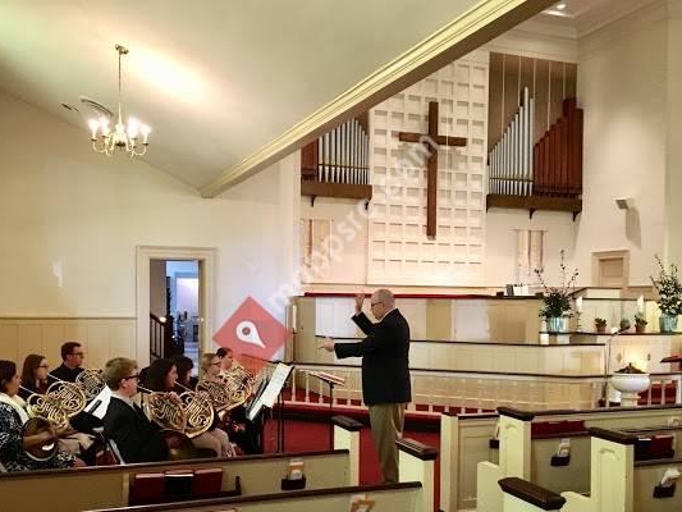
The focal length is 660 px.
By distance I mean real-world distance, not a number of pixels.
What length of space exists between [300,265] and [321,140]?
1.93 metres

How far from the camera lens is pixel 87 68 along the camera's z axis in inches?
226

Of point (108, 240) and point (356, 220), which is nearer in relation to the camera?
point (108, 240)

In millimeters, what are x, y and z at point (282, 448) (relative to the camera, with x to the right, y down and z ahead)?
(-507, 1659, 5663)

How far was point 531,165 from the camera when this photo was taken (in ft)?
37.6

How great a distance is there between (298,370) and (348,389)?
0.62 m

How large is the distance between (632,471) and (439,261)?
25.7 feet

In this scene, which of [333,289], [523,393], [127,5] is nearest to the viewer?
[127,5]

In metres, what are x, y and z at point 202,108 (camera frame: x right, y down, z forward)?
(-1.13, -1.21, 5.36)

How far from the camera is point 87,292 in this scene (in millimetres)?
7886

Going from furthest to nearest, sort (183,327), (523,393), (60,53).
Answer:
1. (183,327)
2. (523,393)
3. (60,53)

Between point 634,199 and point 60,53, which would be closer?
point 60,53

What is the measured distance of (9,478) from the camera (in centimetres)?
265

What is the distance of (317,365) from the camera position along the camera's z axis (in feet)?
24.1

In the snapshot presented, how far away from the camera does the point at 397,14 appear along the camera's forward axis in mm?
3123

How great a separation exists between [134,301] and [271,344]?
1.79 meters

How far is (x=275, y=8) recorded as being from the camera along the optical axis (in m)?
3.47

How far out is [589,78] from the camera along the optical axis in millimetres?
11661

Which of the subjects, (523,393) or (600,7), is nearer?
(523,393)

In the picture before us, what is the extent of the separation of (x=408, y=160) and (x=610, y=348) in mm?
4540

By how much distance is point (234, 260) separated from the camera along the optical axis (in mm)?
8468

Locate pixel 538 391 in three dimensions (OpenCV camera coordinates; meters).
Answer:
(1.95, 1.34, 6.56)

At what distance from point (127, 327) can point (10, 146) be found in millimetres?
2520
